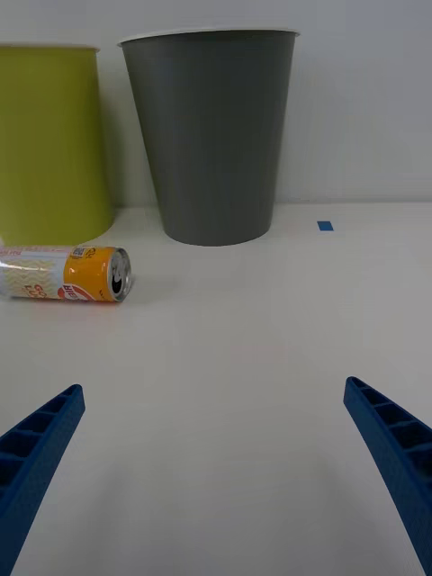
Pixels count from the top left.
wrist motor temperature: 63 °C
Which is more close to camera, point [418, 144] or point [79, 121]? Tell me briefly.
I'd say point [79, 121].
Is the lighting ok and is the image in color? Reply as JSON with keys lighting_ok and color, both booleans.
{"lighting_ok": true, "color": true}
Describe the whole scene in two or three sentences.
Two bins, one yellow-green and one dark gray, stand on a white surface against a pale wall. An orange and white drink can lies on its side in front of the yellow-green one, and there's a small blue square on the right near the wall. Two blue gripper fingers reach in from the lower corners.
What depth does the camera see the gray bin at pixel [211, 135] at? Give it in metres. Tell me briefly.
The camera is 0.382 m from the gray bin at pixel [211, 135].
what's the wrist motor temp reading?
The wrist motor temperature reads 63 °C.
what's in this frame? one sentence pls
A drink can lying on its side on a white surface in front of a yellow-green bin and a dark gray bin, with blue gripper fingers at the edges.
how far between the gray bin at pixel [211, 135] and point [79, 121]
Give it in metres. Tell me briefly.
That's roughly 0.167 m.
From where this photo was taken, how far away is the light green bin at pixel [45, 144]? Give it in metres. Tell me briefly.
0.404 m or so.
